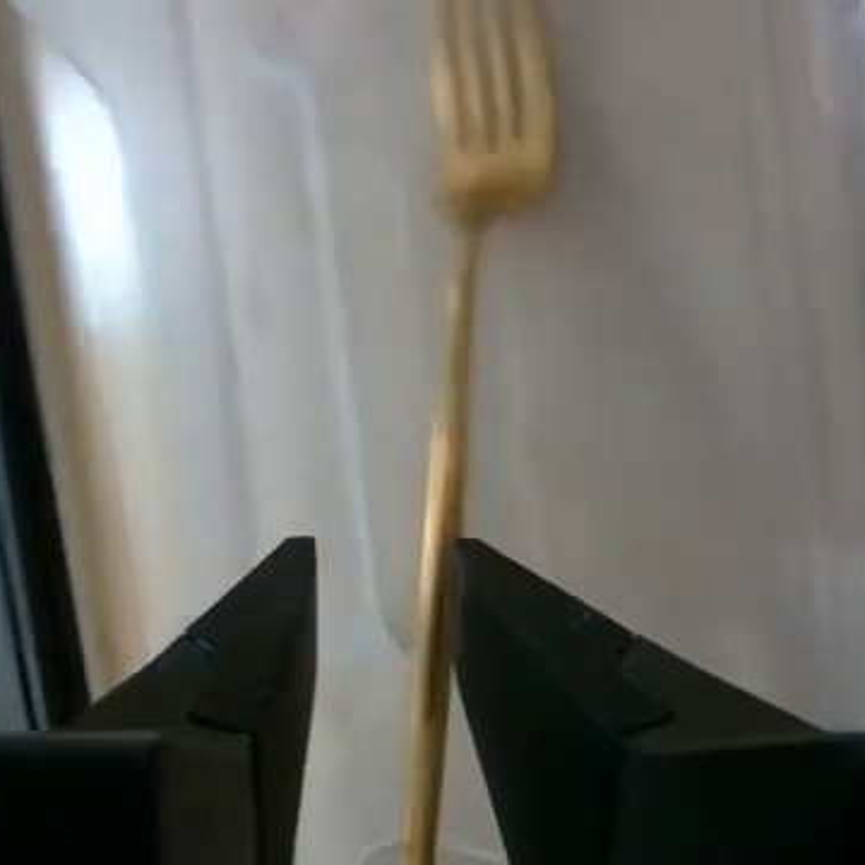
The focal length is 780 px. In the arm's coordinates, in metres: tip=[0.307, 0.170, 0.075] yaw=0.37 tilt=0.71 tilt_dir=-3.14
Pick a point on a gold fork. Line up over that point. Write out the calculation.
Gold fork: pixel (493, 85)
Spot straight below the gripper: (595, 490)
Offset right in the picture ≈ -0.020 m
Offset up in the picture ≈ 0.088 m
Picture right, in the arm's axes = (cos(yaw), sin(yaw)) = (cos(0.37), sin(0.37)) = (0.932, 0.362)
Picture up, in the arm's axes = (-sin(yaw), cos(yaw)) = (-0.362, 0.932)
Move = offset right · picture right + offset up · picture up = -0.020 · (0.932, 0.362) + 0.088 · (-0.362, 0.932) = (-0.050, 0.075) m
Target = tip + move = (0.307, 0.170) + (-0.050, 0.075) = (0.257, 0.245) m
Distance to move = √((-0.050)² + 0.075²) = 0.090 m
Lined up before moving (within 0.02 m)? 0.090 ≥ 0.02, so no
